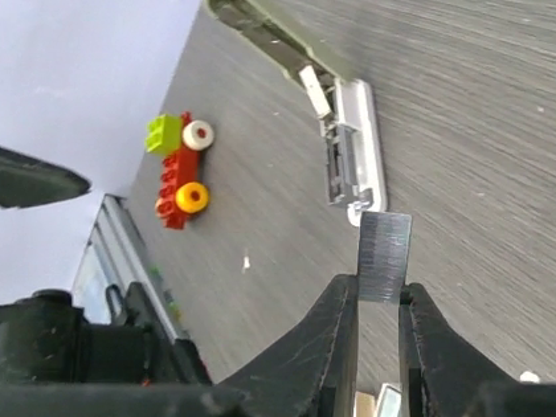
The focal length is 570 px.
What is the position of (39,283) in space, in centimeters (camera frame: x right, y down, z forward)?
(-32.4, 10.6, 87.0)

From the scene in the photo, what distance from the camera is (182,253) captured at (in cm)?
60.3

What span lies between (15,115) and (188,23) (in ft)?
0.786

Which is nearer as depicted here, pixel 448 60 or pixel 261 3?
pixel 448 60

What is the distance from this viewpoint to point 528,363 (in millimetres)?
247

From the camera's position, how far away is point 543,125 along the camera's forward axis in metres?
0.267

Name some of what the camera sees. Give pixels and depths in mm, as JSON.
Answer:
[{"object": "stapler", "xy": [323, 97], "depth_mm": 377}, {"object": "red-yellow toy", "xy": [178, 170], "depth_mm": 579}]

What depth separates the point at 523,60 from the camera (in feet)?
0.933

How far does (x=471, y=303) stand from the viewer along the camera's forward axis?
282 mm

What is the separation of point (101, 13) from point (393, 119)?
51.2 cm

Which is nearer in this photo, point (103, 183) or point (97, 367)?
point (97, 367)

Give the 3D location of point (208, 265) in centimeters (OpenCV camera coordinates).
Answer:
(-6.0, 5.2, 54.4)

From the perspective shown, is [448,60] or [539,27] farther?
[448,60]

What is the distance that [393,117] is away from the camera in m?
0.365

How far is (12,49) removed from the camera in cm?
73.4

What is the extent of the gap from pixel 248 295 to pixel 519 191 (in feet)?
0.859

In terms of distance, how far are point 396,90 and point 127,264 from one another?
1.466 feet

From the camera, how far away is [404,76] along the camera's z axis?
1.196ft
